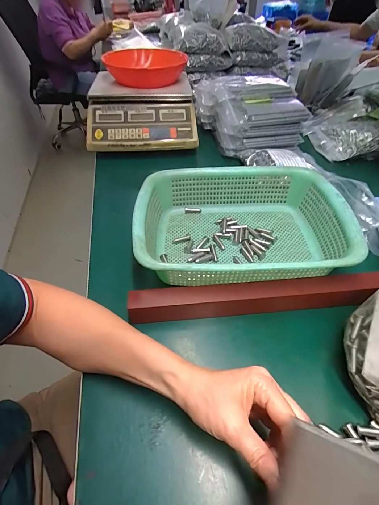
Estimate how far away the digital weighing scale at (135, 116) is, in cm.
69.0
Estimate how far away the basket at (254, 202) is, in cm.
40.9
